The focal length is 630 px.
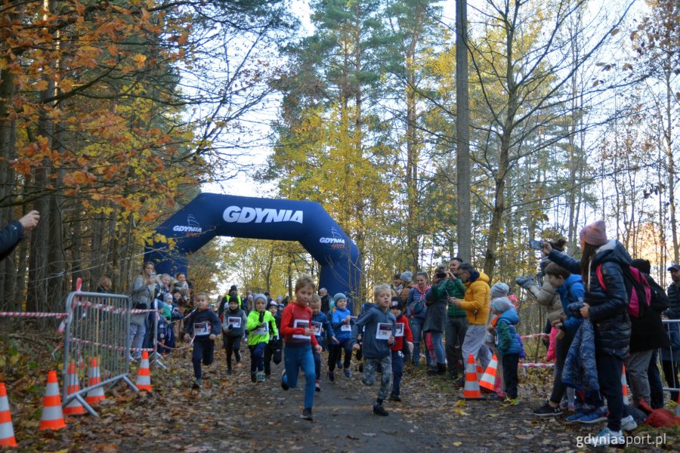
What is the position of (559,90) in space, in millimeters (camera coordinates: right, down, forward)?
(4956, -3062, 14289)

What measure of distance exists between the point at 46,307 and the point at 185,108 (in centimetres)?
488

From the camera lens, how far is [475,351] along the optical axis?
34.4 ft

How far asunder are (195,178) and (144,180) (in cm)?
322

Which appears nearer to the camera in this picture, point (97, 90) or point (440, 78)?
point (97, 90)

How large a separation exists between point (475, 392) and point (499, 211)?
14.0 ft

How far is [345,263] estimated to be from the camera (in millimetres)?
22484

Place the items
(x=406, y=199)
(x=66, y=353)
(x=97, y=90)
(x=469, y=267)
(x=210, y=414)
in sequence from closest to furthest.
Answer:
(x=66, y=353) < (x=210, y=414) < (x=469, y=267) < (x=97, y=90) < (x=406, y=199)

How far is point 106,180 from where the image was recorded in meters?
8.45

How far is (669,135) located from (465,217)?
41.6 feet

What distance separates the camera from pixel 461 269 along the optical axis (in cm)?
1066

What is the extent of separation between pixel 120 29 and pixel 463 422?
22.2 ft

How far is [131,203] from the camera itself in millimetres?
8164

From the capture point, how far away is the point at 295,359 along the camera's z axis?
28.0ft

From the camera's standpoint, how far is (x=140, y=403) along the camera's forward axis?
8.78 metres

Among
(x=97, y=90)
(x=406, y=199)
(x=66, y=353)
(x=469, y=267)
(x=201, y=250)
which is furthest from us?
(x=201, y=250)

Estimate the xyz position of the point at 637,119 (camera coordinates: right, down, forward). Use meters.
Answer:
(9.92, -3.57, 21.11)

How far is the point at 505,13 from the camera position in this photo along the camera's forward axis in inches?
479

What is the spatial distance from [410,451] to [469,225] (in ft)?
25.6

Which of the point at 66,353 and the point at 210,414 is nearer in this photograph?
the point at 66,353

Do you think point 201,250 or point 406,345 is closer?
point 406,345

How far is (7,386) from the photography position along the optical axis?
8602 millimetres

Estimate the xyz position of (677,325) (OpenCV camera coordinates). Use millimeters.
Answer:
(4873, 1435, 9141)
